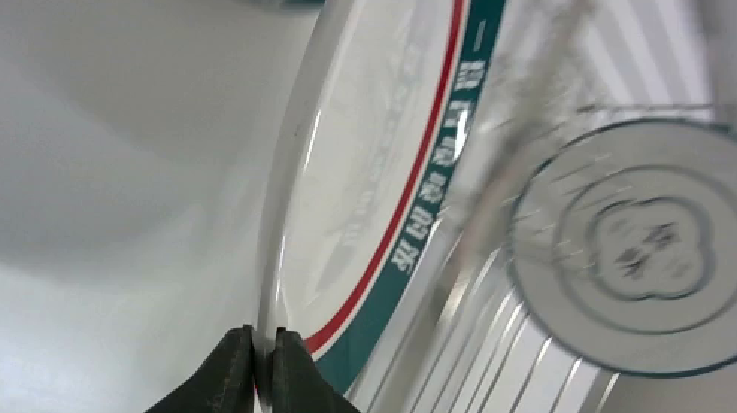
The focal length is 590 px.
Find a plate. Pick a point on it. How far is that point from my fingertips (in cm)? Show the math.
Where the fingertips would meet: at (263, 338), depth ≈ 14.9 cm
Plate: at (634, 227), depth ≈ 44.2 cm
Ahead = object depth − fingertip depth = 44.2 − 14.9 = 29.3 cm
Right of the fingertips ≈ 26.9 cm
Down from the fingertips ≈ -4.8 cm
Distance = √(ahead² + right² + down²) = √(29.3² + 26.9² + (-4.8)²) = 40.1 cm
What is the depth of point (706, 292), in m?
0.418
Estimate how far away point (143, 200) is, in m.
0.270
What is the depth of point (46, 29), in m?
0.220
